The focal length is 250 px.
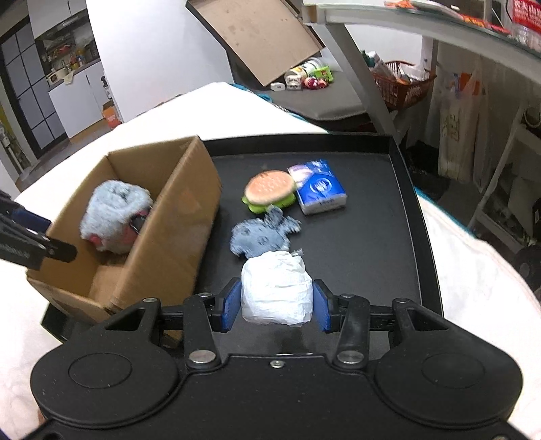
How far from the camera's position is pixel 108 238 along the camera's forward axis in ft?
0.765

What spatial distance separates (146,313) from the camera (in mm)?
77

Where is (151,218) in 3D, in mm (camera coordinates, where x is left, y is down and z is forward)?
(95, -4, 175)

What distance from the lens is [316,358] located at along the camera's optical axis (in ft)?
0.188

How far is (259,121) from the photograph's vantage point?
1.555 feet

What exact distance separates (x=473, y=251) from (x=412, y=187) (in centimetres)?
10.3

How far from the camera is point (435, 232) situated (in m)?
0.243

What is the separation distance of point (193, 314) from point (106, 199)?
23.8 centimetres

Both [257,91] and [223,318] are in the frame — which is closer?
[223,318]

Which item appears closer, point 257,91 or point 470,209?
point 470,209

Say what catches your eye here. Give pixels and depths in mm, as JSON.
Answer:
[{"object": "burger toy", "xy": [268, 189], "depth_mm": 283}, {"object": "black tray", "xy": [355, 237], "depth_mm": 260}, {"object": "box", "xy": [168, 220], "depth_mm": 193}, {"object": "blue tissue pack", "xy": [320, 189], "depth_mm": 284}, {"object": "denim toy", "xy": [260, 235], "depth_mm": 255}, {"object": "red basket", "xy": [401, 87], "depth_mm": 462}]

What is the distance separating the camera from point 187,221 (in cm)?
21.8

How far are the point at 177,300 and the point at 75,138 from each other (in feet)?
9.880

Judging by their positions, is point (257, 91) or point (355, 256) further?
point (257, 91)

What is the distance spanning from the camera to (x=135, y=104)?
1333 millimetres

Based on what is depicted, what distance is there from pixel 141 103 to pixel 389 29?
4.862ft

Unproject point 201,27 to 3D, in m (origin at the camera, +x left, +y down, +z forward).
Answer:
(0.502, -1.294, 1.231)

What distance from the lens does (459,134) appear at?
449 millimetres
